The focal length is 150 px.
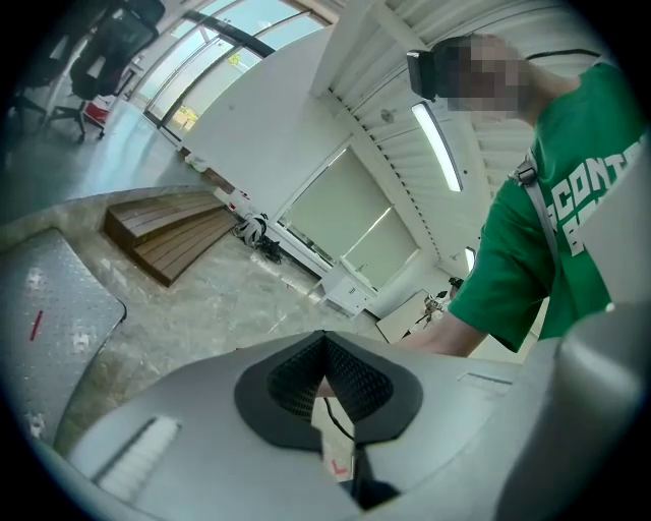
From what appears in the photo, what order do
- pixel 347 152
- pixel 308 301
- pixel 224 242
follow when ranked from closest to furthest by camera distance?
pixel 224 242, pixel 308 301, pixel 347 152

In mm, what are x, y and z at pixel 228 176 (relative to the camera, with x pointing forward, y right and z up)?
(2296, -1702, 1440)

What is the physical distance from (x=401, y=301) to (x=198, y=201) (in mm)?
5679

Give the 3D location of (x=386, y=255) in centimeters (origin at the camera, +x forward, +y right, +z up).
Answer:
(399.8, 168.1, 3.7)

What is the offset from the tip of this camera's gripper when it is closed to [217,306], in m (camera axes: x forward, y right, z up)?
(0.901, -0.826, -0.327)

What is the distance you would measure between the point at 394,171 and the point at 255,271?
331.9 centimetres

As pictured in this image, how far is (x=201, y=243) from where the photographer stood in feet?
4.100

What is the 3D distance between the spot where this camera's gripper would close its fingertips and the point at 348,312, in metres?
3.132

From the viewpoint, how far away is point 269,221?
2821 millimetres

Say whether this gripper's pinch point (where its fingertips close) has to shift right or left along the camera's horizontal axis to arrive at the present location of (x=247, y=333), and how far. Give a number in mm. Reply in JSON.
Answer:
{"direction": "left", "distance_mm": 598}

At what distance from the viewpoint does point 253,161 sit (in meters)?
2.318

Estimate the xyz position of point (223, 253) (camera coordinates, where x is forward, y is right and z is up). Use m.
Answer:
(1.571, -1.147, 0.039)

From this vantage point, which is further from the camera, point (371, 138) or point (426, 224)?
point (426, 224)

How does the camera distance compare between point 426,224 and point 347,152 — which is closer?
point 347,152

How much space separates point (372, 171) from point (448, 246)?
2782 mm

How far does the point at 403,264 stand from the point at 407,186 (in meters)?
2.263

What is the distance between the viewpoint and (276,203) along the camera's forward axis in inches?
108.12

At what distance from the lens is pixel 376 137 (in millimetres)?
2366

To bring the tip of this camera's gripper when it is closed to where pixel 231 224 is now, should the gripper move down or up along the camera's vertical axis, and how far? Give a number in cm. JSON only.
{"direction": "up", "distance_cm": 54.7}

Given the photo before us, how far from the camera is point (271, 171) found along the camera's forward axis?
2.474 meters

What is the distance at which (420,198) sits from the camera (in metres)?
2.956

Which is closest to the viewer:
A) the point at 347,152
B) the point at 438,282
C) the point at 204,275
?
the point at 204,275

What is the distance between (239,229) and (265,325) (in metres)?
1.544

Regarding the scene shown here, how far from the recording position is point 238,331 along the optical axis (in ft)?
3.275

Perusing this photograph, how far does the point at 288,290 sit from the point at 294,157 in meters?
2.308

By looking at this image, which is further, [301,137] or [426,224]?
[426,224]

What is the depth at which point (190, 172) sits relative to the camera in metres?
1.727
